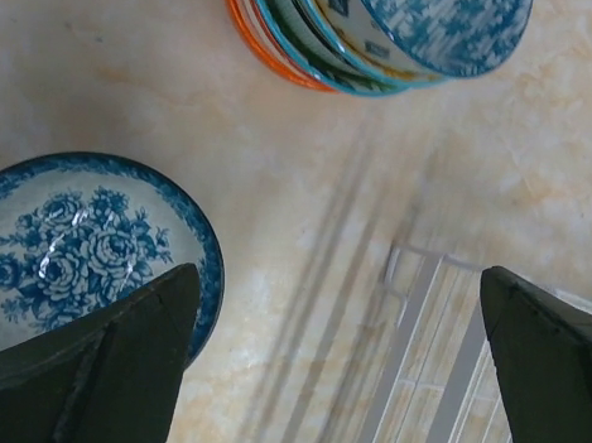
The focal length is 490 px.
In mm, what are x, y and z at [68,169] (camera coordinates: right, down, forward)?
(-98, -23, 222)

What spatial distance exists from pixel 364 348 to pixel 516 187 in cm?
18.0

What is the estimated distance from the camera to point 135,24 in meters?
0.264

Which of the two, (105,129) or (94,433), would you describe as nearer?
(94,433)

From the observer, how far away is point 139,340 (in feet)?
0.361

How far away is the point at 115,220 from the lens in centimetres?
26.2

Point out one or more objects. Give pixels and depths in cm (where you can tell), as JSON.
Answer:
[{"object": "dish rack", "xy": [432, 418]}, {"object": "single bowl", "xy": [66, 248], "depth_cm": 25.9}]

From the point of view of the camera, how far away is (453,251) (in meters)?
0.370

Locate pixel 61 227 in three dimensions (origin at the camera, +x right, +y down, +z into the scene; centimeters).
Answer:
(-11.6, 0.3, 25.5)

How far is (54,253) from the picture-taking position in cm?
25.6

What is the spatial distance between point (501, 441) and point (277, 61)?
38.3cm

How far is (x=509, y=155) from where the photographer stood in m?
0.378

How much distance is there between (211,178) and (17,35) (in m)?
0.116

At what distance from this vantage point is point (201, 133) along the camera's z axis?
28.6cm

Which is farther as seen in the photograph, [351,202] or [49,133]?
[351,202]

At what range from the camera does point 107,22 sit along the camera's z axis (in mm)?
259
